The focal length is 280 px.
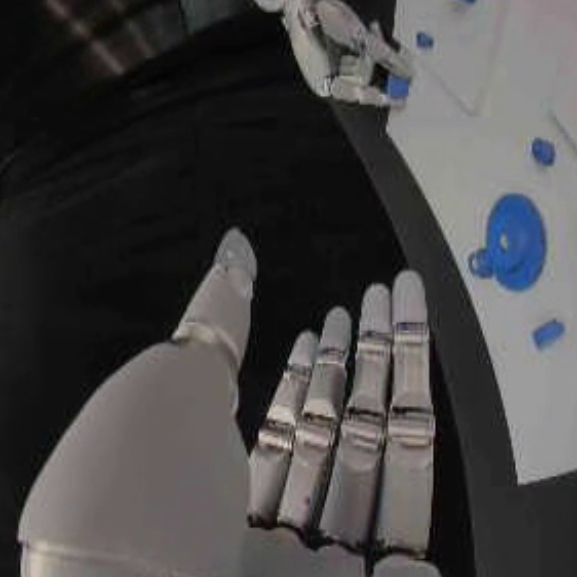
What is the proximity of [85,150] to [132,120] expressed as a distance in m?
0.286

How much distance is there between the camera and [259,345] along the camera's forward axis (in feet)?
2.113

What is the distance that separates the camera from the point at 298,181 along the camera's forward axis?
3.024 ft

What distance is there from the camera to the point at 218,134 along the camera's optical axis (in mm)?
1093

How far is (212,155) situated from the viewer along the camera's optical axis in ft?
3.352

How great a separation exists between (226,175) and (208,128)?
31.5 centimetres

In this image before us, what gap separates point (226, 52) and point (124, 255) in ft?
3.552

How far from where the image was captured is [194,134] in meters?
1.109

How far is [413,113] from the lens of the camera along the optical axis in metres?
0.324

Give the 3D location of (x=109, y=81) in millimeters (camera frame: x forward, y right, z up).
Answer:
(1245, -913, 1007)

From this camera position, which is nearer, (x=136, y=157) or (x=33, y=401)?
(x=33, y=401)

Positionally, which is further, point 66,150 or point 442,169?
point 66,150

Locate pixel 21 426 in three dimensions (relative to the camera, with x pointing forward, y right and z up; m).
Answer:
(0.510, -0.765, -0.290)

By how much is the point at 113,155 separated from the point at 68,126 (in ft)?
1.982

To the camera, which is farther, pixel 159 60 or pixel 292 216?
pixel 159 60

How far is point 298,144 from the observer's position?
1.029 metres

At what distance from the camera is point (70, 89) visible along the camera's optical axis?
1.148 m

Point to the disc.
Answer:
(514, 239)
